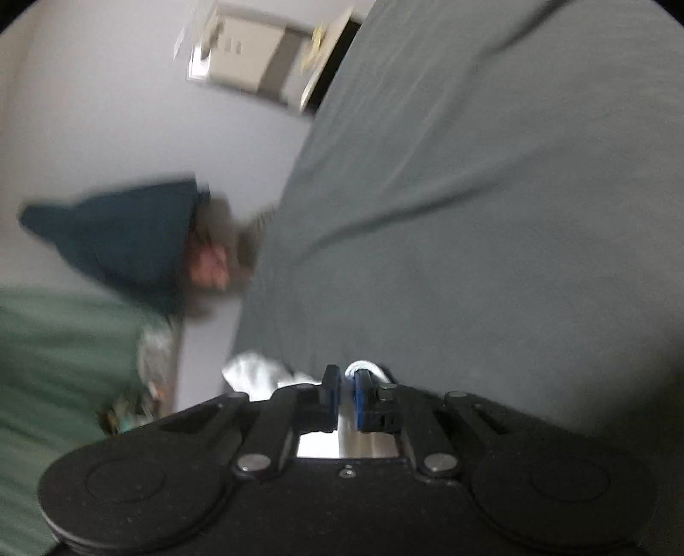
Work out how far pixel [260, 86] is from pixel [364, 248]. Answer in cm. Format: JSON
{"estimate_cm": 139.4}
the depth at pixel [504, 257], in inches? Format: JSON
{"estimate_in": 4.0}
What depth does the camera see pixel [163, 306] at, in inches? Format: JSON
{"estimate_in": 49.4}
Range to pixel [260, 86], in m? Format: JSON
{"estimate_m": 1.160}
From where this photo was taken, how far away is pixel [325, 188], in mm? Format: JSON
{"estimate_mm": 269}
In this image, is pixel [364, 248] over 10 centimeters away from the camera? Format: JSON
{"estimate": true}
